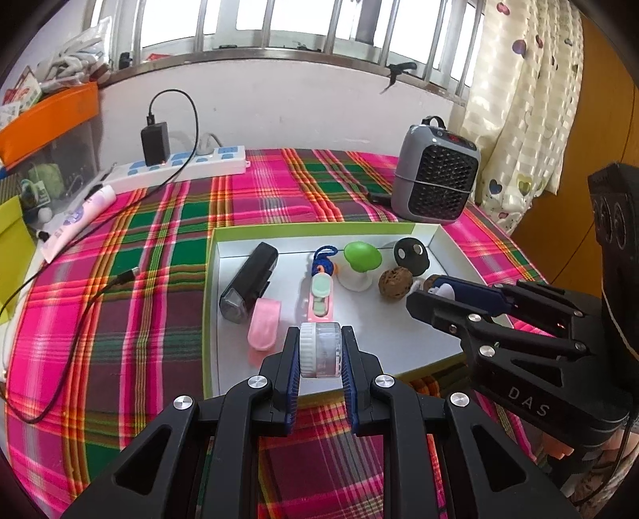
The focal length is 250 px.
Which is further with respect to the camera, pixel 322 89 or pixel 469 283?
pixel 322 89

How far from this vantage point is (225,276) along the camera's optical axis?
0.659 ft

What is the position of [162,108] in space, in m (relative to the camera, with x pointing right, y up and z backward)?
(-0.321, 0.332, -0.343)

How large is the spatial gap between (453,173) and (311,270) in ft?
0.710

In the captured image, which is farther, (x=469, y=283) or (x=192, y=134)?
(x=192, y=134)

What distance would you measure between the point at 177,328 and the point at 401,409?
166 millimetres

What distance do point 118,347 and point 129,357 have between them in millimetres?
16

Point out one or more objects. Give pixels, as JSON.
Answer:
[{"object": "small clear jar", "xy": [322, 349]}]

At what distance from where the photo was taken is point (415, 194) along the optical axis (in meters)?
0.274

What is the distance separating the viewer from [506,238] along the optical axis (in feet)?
1.150

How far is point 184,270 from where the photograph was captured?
199mm

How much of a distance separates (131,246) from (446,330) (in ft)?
0.962

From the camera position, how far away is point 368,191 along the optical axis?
359 millimetres

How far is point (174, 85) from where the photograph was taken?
318 millimetres

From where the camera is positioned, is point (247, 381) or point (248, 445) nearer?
point (248, 445)

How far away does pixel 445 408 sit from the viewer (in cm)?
6.3

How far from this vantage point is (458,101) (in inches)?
19.54

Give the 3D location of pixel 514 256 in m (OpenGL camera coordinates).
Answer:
(0.320, 0.024, -0.312)
